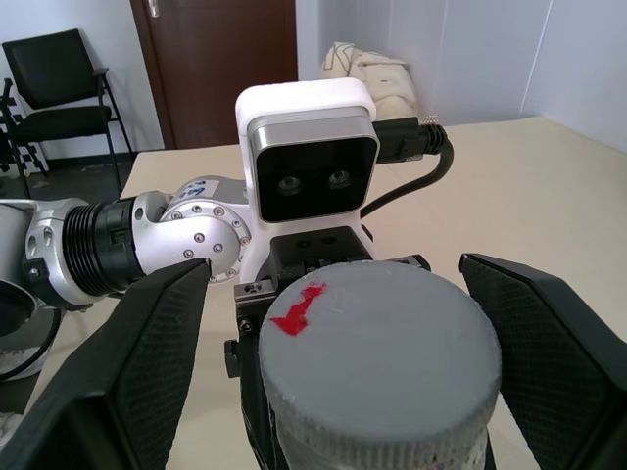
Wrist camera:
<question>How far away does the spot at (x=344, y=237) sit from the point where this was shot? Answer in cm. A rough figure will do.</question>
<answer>16 centimetres</answer>
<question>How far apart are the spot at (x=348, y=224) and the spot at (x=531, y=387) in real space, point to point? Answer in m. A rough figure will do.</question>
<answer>0.10 metres</answer>
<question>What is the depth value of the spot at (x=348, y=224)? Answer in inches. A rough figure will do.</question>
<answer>7 inches</answer>
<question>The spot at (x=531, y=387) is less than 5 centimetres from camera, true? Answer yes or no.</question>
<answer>no</answer>
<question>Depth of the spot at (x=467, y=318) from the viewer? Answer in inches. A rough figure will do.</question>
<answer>3 inches</answer>
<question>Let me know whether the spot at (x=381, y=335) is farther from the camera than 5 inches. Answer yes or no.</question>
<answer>no</answer>
